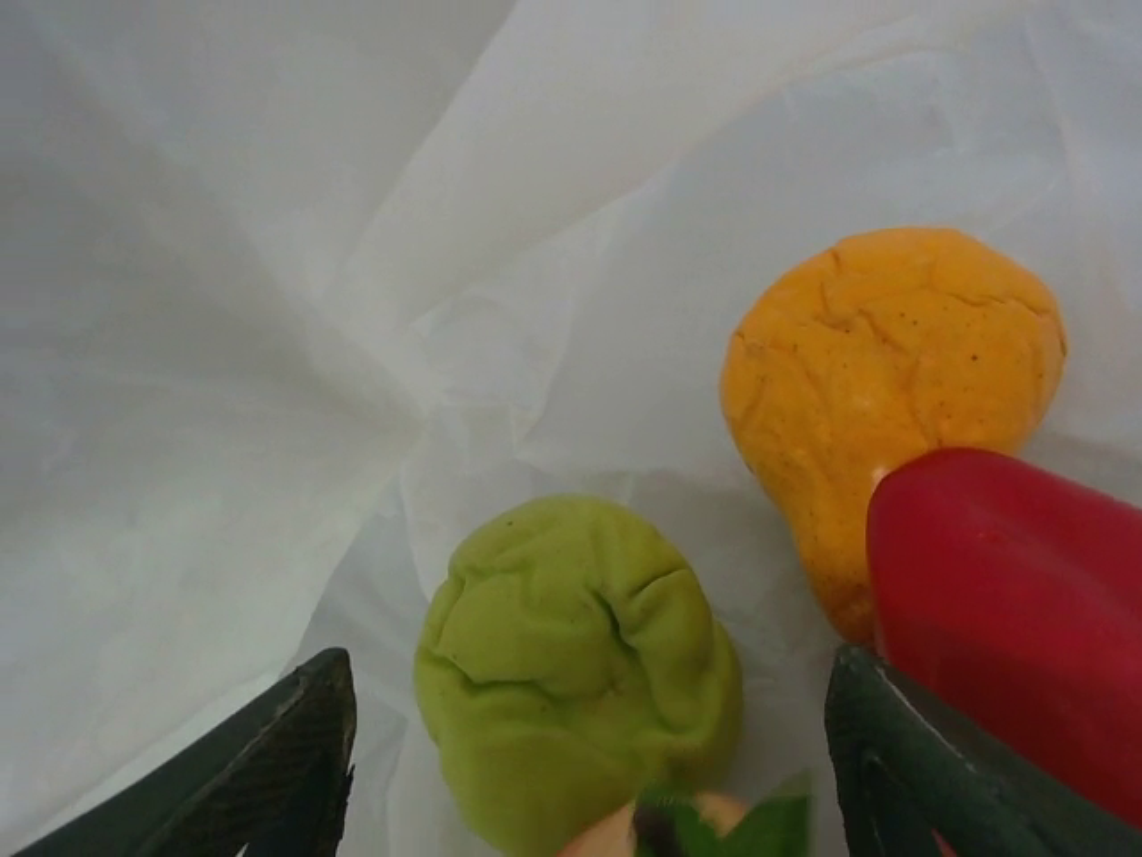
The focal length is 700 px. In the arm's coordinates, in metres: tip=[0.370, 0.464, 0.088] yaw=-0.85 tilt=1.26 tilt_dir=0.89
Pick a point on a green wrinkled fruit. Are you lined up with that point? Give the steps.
Green wrinkled fruit: pixel (573, 661)
Spot straight below the gripper: (718, 784)
Error right in the picture ≈ -0.016 m
Error up in the picture ≈ 0.017 m
Picture right, in the arm's axes = (cos(yaw), sin(yaw)) = (cos(-0.85), sin(-0.85)) = (0.660, -0.751)
Picture up, in the arm's axes = (-sin(yaw), cos(yaw)) = (0.751, 0.660)
Move = error right × picture right + error up × picture up = -0.016 × (0.660, -0.751) + 0.017 × (0.751, 0.660) = (0.002, 0.023) m
Target = tip + move = (0.370, 0.464) + (0.002, 0.023) = (0.372, 0.487) m
Distance to move = √(0.002² + 0.023²) = 0.023 m
Lined up (within 0.02 m)? 0.023 ≥ 0.02, so no
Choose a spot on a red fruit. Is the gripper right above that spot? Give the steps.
Red fruit: pixel (1019, 607)
Spot straight below the gripper: (718, 784)
Error right in the picture ≈ 0.055 m
Error up in the picture ≈ 0.009 m
Picture right, in the arm's axes = (cos(yaw), sin(yaw)) = (cos(-0.85), sin(-0.85)) = (0.660, -0.751)
Picture up, in the arm's axes = (-sin(yaw), cos(yaw)) = (0.751, 0.660)
Move = error right × picture right + error up × picture up = 0.055 × (0.660, -0.751) + 0.009 × (0.751, 0.660) = (0.043, -0.035) m
Target = tip + move = (0.370, 0.464) + (0.043, -0.035) = (0.413, 0.429) m
Distance to move = √(0.043² + (-0.035)²) = 0.055 m
Lined up (within 0.02 m)? 0.055 ≥ 0.02, so no
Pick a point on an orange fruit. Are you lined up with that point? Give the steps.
Orange fruit: pixel (893, 384)
Spot straight below the gripper: (718, 784)
Error right in the picture ≈ 0.051 m
Error up in the picture ≈ 0.054 m
Picture right, in the arm's axes = (cos(yaw), sin(yaw)) = (cos(-0.85), sin(-0.85)) = (0.660, -0.751)
Picture up, in the arm's axes = (-sin(yaw), cos(yaw)) = (0.751, 0.660)
Move = error right × picture right + error up × picture up = 0.051 × (0.660, -0.751) + 0.054 × (0.751, 0.660) = (0.074, -0.003) m
Target = tip + move = (0.370, 0.464) + (0.074, -0.003) = (0.444, 0.461) m
Distance to move = √(0.074² + (-0.003)²) = 0.074 m
Lined up (within 0.02 m)? 0.074 ≥ 0.02, so no
